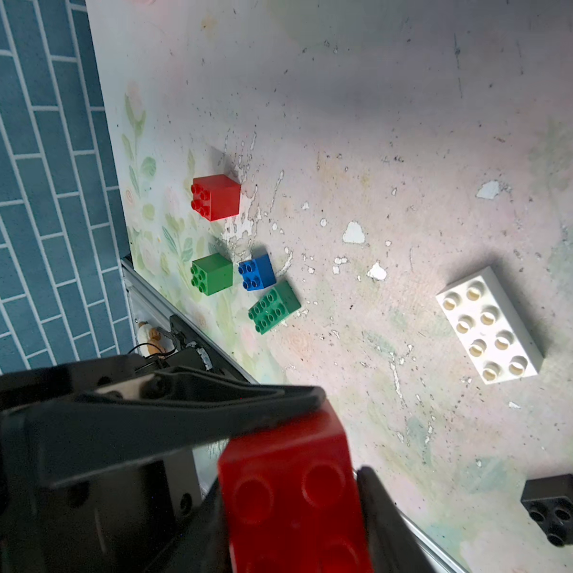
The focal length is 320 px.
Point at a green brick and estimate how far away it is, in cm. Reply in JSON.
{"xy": [210, 269], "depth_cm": 38.8}
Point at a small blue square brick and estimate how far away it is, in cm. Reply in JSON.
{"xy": [258, 275], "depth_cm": 34.5}
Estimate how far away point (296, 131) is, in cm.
27.9
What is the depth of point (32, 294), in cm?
62.0
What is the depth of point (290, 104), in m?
0.274
